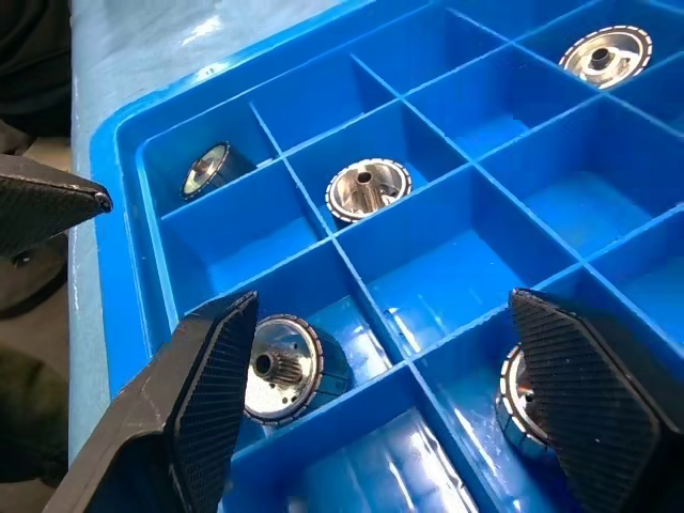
So how far away from us is the surface at x=519, y=79 in this picture? A rough figure will do.
Close to 18 cm.

Is the separation between the surface at x=228, y=387 and the camera under 4 cm?
nope

How far off is the surface at x=642, y=122 from whoever took this picture? A rough figure will do.
Maybe 14 cm.

Which one's further back, the surface at x=246, y=449 or the surface at x=526, y=81?
The surface at x=526, y=81, it's more distant.

